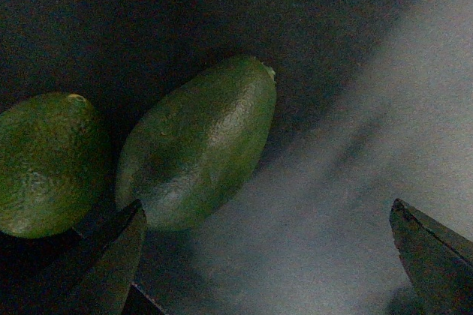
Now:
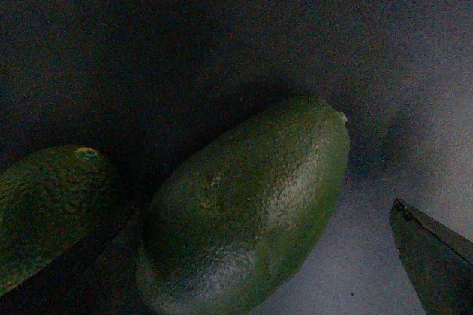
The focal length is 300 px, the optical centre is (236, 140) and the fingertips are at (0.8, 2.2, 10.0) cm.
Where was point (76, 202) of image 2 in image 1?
[68, 133]
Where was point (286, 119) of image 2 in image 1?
[224, 70]
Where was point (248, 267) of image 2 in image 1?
[194, 176]
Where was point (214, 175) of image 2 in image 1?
[170, 112]
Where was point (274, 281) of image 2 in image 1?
[216, 188]
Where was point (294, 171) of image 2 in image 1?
[227, 106]
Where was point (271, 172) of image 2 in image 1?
[211, 107]
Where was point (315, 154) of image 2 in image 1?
[243, 94]
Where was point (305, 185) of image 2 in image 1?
[235, 116]
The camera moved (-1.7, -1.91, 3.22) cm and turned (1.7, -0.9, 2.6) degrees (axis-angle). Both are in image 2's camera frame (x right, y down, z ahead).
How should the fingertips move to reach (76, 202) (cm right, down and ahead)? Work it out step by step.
Match in image 1: (68, 133)
Lens distortion: small
With the camera's turn undone = (68, 133) rotated by (-1.7, 0.9, -2.6) degrees = (74, 149)
Parallax in y = 149 - 202 = -53 px
Pixels from centre = 149 - 140 = 9 px
Depth = (focal length * move down - pixels from centre * move ahead) / parallax = (300 * (-1.91) - 9 * 3.22) / (-53) = (-573 - 28.98) / (-53) = -601.98 / (-53) = 11.4 cm
Right of the camera = (x - centre x) * depth / focal length = (76 - 236) * 11.4 / 300 = -6.1 cm
Down from the camera = (y - centre y) * depth / focal length = (202 - 140) * 11.4 / 300 = 2.4 cm
Offset = (right, down, depth) - fingertips = (-6.1, 2.4, 11.4) - (0.8, 2.2, 10.0) = (-6.9, 0.2, 1.4) cm
Between the fingers? no
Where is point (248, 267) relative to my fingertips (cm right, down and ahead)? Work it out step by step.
Match in image 1: (194, 176)
Lens distortion: small
With the camera's turn undone = (194, 176) rotated by (-1.7, 0.9, -2.6) degrees = (201, 187)
Parallax in y = 187 - 267 = -80 px
Pixels from centre = 187 - 140 = 47 px
Depth = (focal length * move down - pixels from centre * move ahead) / parallax = (300 * (-1.91) - 47 * 3.22) / (-80) = (-573 - 151.34) / (-80) = -724.34 / (-80) = 9.1 cm
Right of the camera = (x - centre x) * depth / focal length = (248 - 236) * 9.1 / 300 = 0.4 cm
Down from the camera = (y - centre y) * depth / focal length = (267 - 140) * 9.1 / 300 = 3.9 cm
Offset = (right, down, depth) - fingertips = (0.4, 3.9, 9.1) - (0.8, 2.2, 10.0) = (-0.4, 1.7, -0.9) cm
Between the fingers? yes
